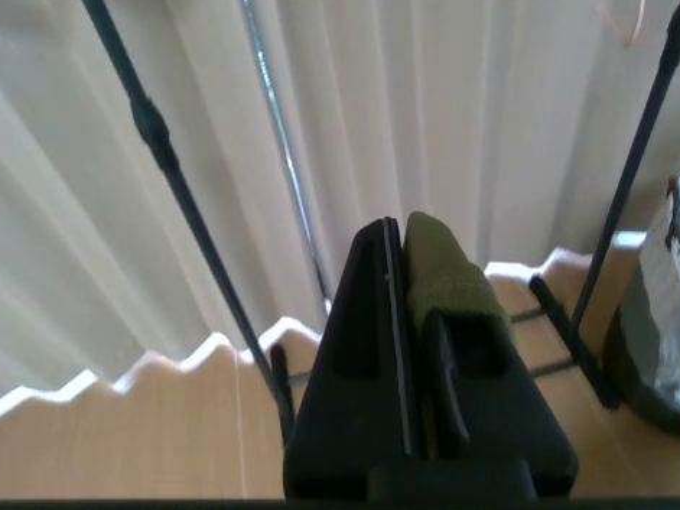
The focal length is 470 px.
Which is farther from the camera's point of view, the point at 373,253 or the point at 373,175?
the point at 373,175

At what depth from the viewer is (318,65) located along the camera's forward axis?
2.743ft

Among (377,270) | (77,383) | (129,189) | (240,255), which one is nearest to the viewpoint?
(377,270)

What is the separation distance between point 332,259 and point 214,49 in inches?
21.29

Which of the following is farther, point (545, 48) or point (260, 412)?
point (260, 412)

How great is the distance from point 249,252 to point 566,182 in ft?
2.584

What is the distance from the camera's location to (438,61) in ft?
2.845

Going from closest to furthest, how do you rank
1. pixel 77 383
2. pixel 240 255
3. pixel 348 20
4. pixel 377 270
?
pixel 377 270 < pixel 348 20 < pixel 240 255 < pixel 77 383

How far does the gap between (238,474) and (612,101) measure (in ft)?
3.877

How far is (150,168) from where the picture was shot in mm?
885

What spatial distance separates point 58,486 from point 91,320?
0.405 m

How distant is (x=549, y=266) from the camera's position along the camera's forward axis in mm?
1348

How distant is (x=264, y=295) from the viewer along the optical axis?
1.263m

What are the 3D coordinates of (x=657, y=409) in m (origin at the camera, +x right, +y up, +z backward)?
(0.669, -0.325, -0.953)

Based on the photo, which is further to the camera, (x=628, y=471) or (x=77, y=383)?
(x=77, y=383)

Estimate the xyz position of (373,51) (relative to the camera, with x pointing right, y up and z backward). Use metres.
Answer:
(0.059, 0.348, -0.805)

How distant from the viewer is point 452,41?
836 millimetres

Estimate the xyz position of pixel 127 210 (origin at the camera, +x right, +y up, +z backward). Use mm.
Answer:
(-420, 90, -971)

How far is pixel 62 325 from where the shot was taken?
1.144 metres

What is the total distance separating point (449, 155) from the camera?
1.018 metres

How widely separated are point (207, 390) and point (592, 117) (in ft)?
3.765

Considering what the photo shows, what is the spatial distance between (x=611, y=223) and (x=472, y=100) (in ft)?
1.196

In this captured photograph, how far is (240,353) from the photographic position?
1329mm
